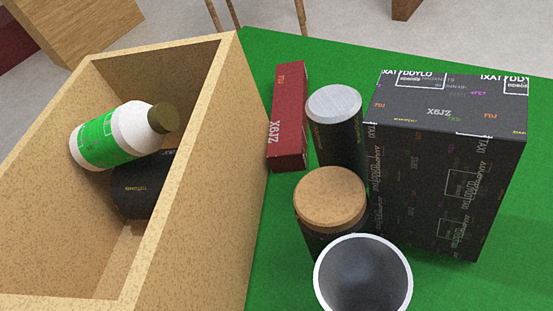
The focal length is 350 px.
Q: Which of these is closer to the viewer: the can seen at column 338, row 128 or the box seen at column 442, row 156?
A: the box
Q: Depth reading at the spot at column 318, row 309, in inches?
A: roughly 13.3 inches
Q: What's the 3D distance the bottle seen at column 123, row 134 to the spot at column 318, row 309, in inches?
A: roughly 10.0 inches
